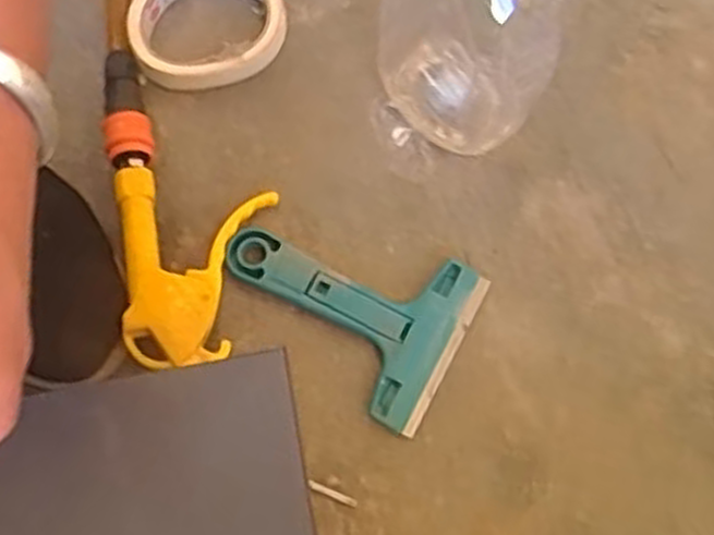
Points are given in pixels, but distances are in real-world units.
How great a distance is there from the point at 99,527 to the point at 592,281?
0.32 meters

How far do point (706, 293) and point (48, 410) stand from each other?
37.3cm

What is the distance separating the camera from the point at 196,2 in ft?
1.85

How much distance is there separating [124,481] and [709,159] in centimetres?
40.3

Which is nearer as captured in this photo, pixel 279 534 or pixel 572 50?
pixel 279 534

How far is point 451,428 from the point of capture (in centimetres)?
47.9

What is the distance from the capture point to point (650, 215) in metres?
0.52

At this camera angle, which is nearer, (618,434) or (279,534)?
(279,534)

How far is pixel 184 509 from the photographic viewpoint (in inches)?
11.69

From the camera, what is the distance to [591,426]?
1.578 ft

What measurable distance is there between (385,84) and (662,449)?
26.6 centimetres

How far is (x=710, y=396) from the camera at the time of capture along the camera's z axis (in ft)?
1.59

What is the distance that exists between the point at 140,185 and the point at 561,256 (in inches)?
9.81

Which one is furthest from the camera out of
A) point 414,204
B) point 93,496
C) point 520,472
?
point 414,204

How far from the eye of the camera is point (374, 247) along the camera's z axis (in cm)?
51.0

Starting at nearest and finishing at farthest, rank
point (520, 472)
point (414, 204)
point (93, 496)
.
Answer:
point (93, 496) → point (520, 472) → point (414, 204)

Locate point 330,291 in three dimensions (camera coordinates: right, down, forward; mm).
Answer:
(-15, 13, 492)

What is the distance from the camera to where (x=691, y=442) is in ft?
1.57

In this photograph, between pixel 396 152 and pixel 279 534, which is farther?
pixel 396 152

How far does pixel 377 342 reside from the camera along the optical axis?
486mm

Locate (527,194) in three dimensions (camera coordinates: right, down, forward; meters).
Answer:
(0.103, -0.044, 0.520)

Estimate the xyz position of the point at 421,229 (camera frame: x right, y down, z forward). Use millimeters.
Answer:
(38, -23, 516)

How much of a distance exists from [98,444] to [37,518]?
0.098 ft
